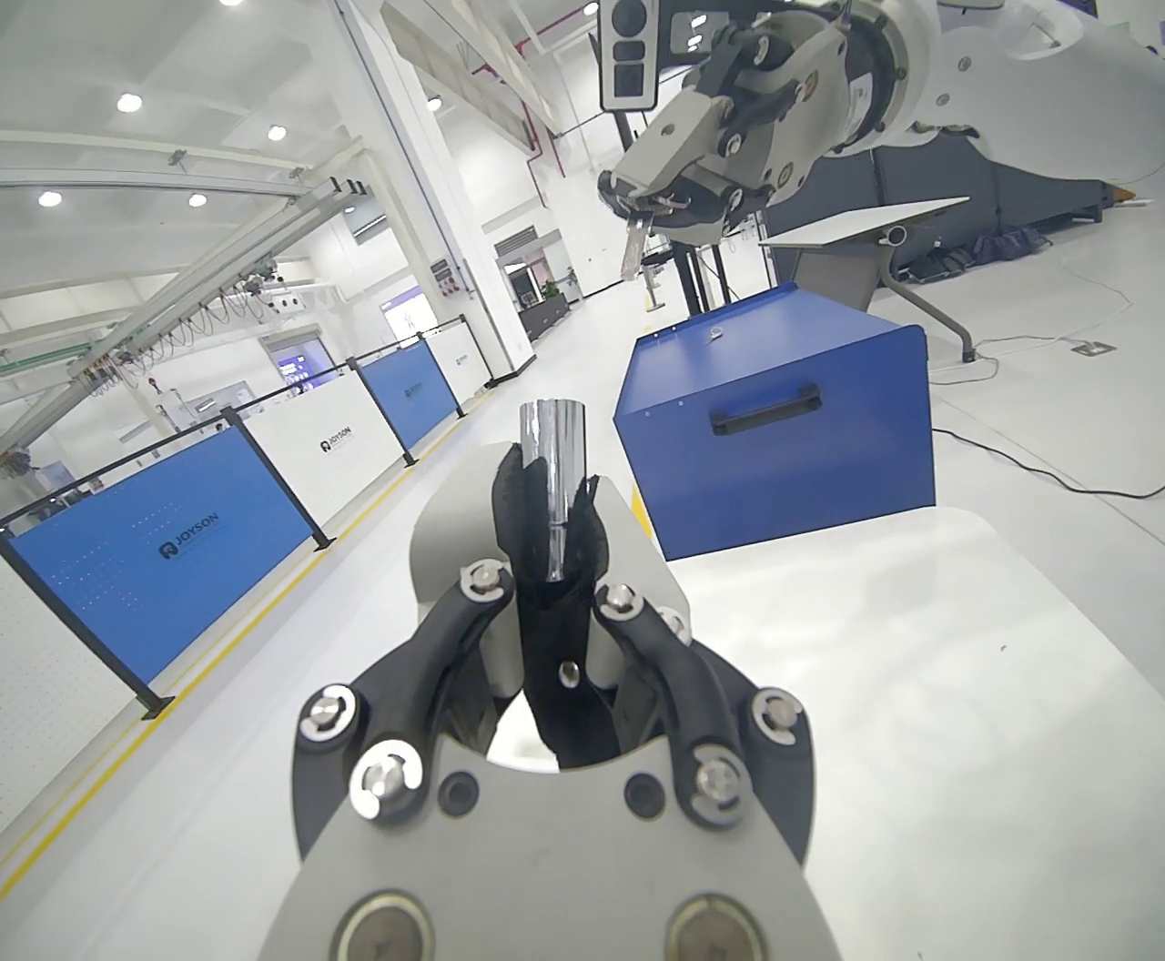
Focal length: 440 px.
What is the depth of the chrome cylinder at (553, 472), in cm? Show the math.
Actual span ≈ 5.1 cm
Opposite edges: (552, 400), (555, 581)
Span in the image = √((555 - 552)² + (581 - 400)²) = 181 px
Depth = focal length × actual span / span in the image = 440 × 5.1 / 181 = 12.4 cm
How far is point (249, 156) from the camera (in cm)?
471.0
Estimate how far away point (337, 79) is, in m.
4.674
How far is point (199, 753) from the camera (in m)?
1.675
